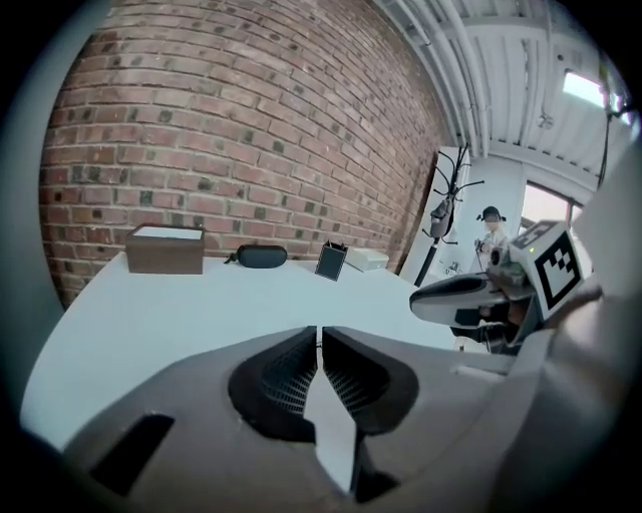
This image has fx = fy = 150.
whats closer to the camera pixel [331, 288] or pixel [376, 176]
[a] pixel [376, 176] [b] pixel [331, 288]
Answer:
[b]
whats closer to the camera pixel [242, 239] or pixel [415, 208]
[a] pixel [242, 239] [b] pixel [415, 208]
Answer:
[a]
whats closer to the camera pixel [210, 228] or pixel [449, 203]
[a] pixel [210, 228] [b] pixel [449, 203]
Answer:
[a]
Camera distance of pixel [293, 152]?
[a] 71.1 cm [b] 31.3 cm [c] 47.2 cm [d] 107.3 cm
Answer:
[c]
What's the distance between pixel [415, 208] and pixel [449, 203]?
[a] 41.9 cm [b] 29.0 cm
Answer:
[a]
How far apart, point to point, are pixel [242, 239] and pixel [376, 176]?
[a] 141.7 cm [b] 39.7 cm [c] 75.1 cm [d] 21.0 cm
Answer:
[c]
